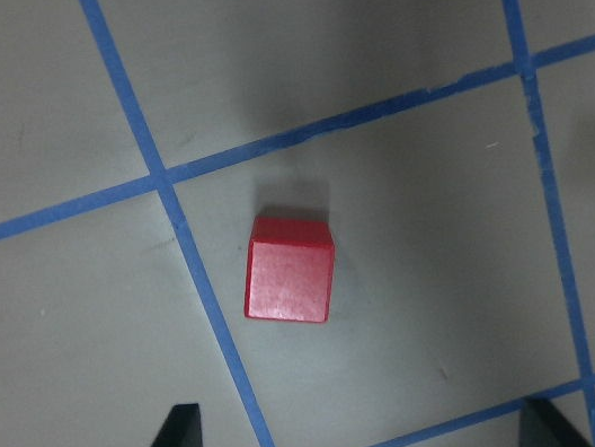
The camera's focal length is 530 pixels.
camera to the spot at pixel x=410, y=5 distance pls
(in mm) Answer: approximately 312 mm
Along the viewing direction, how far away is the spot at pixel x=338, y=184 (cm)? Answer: approximately 34.7 cm
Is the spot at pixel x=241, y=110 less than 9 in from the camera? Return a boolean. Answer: false
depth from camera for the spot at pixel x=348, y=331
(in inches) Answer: approximately 15.1 in
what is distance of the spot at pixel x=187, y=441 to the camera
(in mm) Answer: approximately 127 mm
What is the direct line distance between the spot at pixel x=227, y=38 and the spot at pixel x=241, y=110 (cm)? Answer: approximately 4.3 cm
